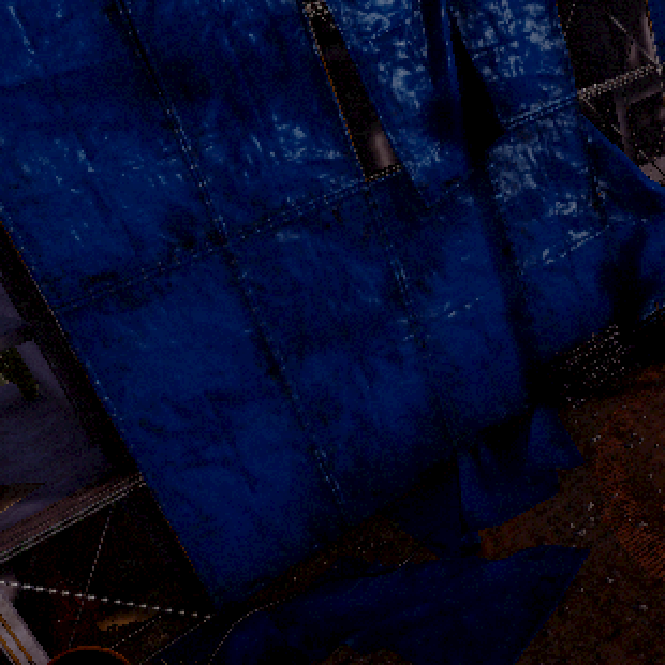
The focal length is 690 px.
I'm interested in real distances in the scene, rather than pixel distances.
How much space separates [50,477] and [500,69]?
16.7m

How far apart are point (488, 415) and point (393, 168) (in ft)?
24.5

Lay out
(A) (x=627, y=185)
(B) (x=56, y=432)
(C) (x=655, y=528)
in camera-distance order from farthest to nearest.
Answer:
1. (B) (x=56, y=432)
2. (A) (x=627, y=185)
3. (C) (x=655, y=528)

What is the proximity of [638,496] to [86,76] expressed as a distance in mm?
14441

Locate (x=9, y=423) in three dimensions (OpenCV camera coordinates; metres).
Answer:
(-13.01, 3.93, 29.34)

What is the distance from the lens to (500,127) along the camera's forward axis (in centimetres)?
1894

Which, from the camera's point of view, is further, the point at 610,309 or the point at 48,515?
the point at 610,309

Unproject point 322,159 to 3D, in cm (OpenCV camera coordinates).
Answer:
(-12, -404, 1736)

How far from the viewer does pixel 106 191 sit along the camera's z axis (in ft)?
49.7

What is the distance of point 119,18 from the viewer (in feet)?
50.1

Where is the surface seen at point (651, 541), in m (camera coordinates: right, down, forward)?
(6.40, 4.19, 12.75)

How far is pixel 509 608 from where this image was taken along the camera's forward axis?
12.4 m

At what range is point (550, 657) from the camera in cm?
1097

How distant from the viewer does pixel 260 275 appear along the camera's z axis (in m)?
16.7

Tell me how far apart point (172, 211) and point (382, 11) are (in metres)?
7.17

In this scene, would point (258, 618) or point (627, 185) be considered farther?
point (627, 185)

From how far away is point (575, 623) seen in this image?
11.5 m

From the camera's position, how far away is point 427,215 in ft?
61.6

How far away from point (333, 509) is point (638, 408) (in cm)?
884

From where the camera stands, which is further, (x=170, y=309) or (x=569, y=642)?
(x=170, y=309)

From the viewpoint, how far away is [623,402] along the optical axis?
18.8m

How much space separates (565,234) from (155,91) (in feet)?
40.4

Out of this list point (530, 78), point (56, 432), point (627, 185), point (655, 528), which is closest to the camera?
point (655, 528)
